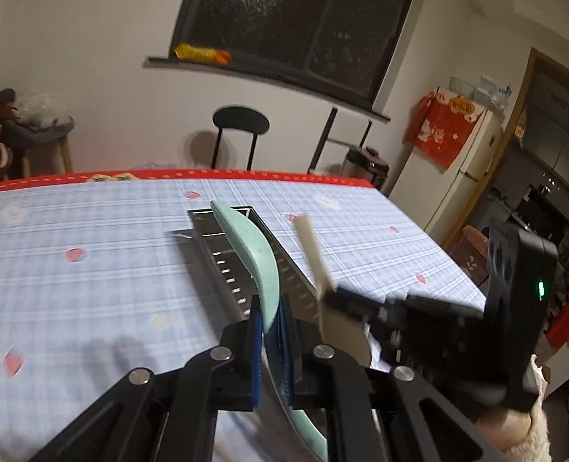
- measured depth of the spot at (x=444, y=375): 10.4 centimetres
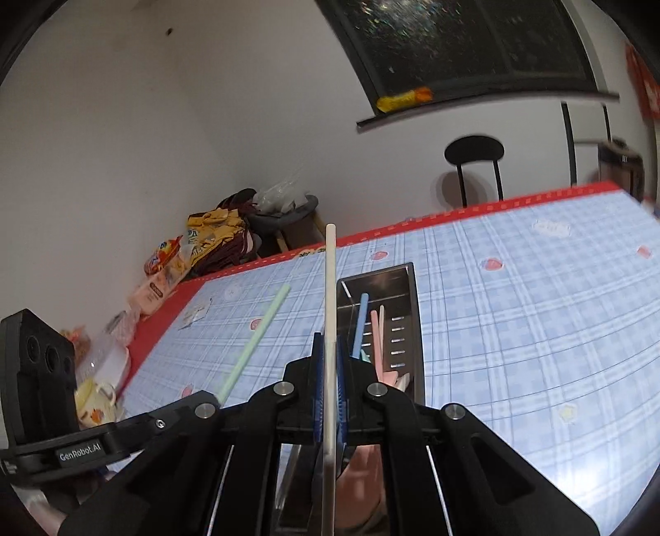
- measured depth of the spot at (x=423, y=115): 88.4 centimetres
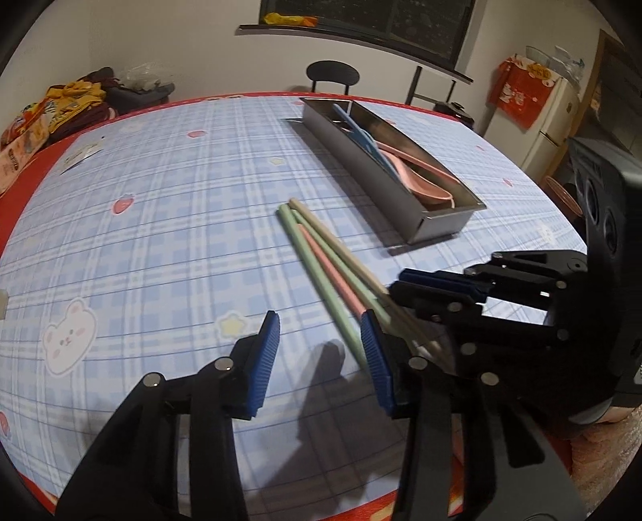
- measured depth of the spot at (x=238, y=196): 21.2 centimetres
